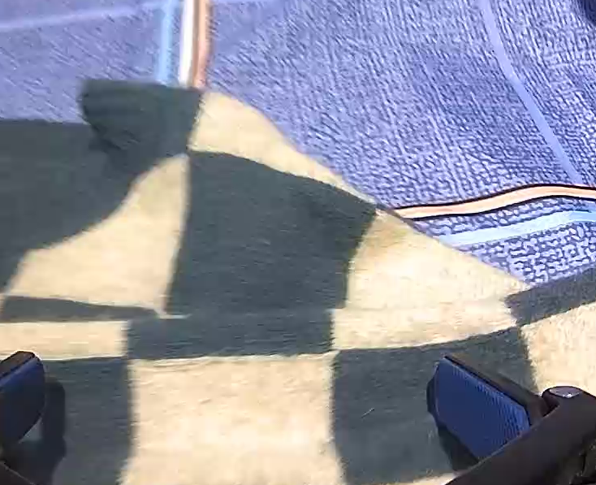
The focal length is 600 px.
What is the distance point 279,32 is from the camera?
276 millimetres

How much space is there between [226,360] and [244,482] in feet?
0.107

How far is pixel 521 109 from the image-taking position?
9.89 inches

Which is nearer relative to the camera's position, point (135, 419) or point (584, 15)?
point (135, 419)

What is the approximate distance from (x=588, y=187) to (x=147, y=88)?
174mm

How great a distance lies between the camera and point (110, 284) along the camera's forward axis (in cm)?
18.1

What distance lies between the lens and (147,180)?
7.84 inches

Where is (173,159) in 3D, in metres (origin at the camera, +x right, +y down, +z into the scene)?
(-0.040, -0.027, 0.193)

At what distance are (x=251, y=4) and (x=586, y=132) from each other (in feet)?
0.575

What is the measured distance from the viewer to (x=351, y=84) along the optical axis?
259 millimetres

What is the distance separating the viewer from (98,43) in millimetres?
277

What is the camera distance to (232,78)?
0.846 ft

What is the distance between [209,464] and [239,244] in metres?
0.067

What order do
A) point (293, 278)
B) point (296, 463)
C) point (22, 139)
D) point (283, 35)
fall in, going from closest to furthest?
point (296, 463)
point (293, 278)
point (22, 139)
point (283, 35)

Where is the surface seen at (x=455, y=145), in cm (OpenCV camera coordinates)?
(6.3, -3.8, 23.4)

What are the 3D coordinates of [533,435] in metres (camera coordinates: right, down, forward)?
(0.034, 0.028, 0.079)

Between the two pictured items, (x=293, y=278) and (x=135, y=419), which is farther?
(x=293, y=278)

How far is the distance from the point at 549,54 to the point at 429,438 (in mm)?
214

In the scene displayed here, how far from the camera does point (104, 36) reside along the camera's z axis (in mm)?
280

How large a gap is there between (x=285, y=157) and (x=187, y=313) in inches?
2.27

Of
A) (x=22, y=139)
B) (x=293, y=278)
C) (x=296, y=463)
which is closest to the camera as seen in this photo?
(x=296, y=463)

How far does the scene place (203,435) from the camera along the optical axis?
0.142 metres

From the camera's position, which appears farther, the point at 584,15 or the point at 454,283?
the point at 584,15
